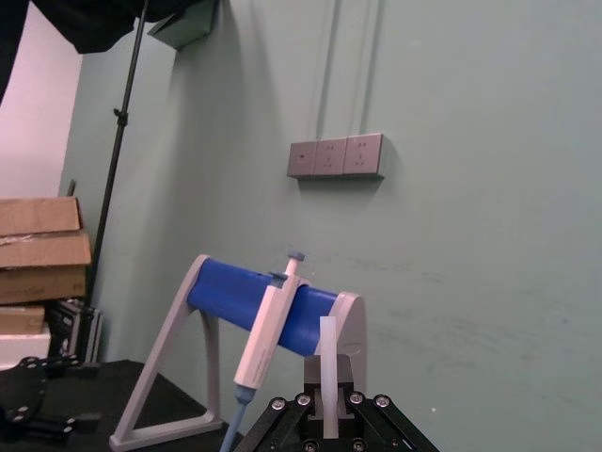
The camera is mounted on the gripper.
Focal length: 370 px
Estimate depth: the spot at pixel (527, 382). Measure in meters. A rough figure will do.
0.58 meters
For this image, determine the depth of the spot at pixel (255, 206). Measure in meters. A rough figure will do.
1.07 meters
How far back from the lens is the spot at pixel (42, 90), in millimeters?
2226 millimeters
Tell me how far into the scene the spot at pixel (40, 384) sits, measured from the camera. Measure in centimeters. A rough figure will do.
37 centimeters
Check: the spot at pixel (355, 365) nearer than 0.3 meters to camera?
no
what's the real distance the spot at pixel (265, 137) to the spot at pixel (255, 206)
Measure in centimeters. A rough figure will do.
20 centimeters
